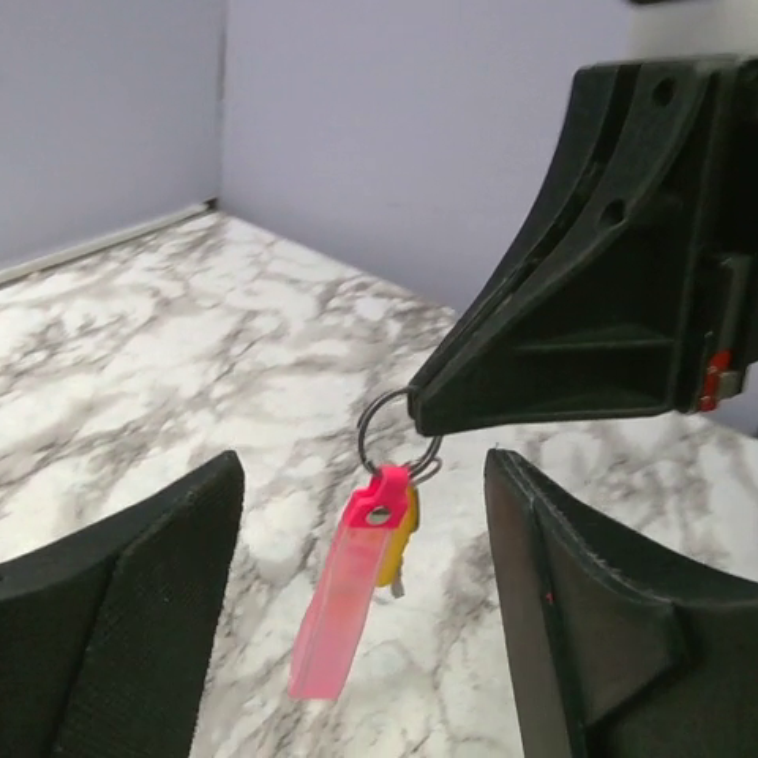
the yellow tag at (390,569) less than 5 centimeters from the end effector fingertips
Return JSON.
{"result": false}
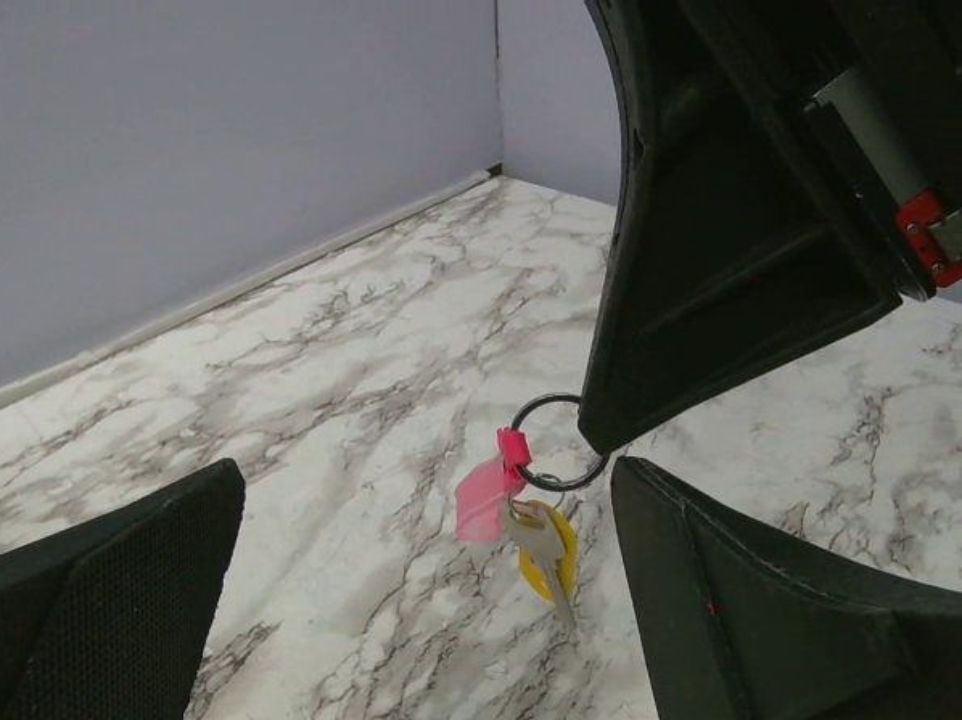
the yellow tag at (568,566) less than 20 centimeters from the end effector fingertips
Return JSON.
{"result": true}
